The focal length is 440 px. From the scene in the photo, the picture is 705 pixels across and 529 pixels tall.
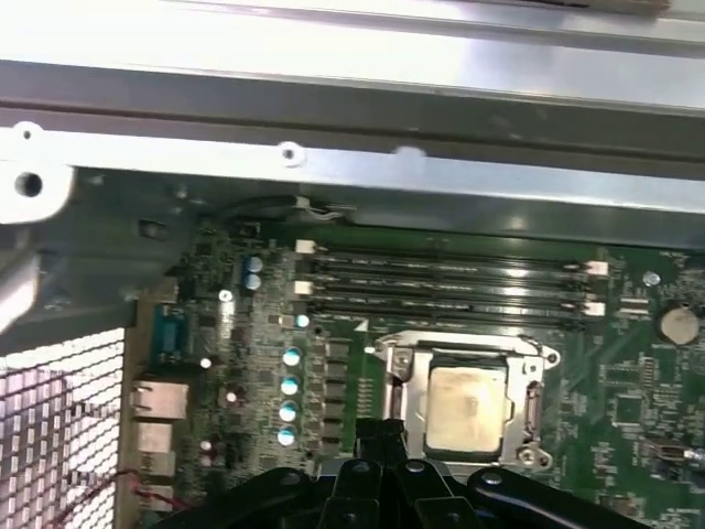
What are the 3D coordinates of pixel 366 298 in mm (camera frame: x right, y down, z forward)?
(9, 15, 231)

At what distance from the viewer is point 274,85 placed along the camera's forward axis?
82 millimetres

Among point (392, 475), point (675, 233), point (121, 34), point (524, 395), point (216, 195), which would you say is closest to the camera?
point (392, 475)

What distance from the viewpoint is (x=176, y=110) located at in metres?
0.082

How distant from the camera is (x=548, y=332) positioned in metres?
0.234

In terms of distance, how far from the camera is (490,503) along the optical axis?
102mm

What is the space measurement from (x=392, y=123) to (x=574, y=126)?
0.035 metres

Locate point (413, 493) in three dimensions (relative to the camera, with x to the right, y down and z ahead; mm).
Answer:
(15, 52, 101)

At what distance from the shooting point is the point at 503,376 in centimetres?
22.6

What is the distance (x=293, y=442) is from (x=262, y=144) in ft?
0.616

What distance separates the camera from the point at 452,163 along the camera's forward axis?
0.275 feet

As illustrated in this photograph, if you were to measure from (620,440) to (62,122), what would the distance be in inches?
11.05

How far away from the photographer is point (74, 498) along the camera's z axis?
16.3 centimetres

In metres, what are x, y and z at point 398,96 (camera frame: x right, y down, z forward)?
(0.009, -0.033, 0.082)

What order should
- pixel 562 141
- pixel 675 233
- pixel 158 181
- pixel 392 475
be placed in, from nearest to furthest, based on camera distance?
1. pixel 562 141
2. pixel 392 475
3. pixel 158 181
4. pixel 675 233

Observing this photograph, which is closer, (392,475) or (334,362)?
(392,475)

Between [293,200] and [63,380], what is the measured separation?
10.7cm

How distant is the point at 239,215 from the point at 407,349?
0.110 m

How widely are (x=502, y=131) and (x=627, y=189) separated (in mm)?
27

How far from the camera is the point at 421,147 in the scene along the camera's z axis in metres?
0.083

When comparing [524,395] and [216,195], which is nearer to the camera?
[216,195]

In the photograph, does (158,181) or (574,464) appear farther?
(574,464)

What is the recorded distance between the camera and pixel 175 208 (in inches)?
6.52
